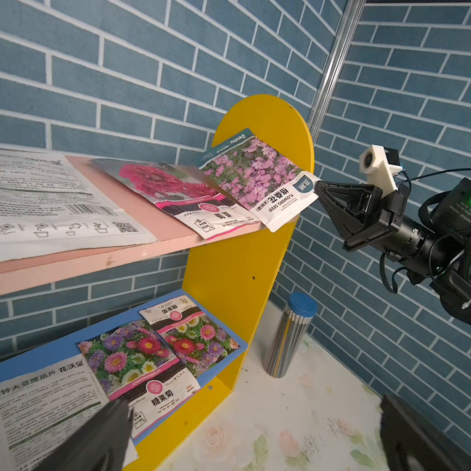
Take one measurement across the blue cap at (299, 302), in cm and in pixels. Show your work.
Actual size ~ 6.7 cm
Opposite edges: (289, 297), (316, 311)
Size in pixels = sqrt((316 - 289)**2 + (311 - 297)**2) = 30 px
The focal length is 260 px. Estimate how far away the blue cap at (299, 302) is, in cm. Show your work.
Distance from the camera = focal length * actual size / size in pixels = 260 * 6.7 / 30 = 58.1 cm
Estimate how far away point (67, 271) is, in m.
0.159
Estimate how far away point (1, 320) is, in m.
0.444
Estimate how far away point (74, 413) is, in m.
0.324
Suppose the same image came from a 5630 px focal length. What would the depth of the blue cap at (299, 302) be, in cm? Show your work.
Distance from the camera = focal length * actual size / size in pixels = 5630 * 6.7 / 30 = 1257.4 cm
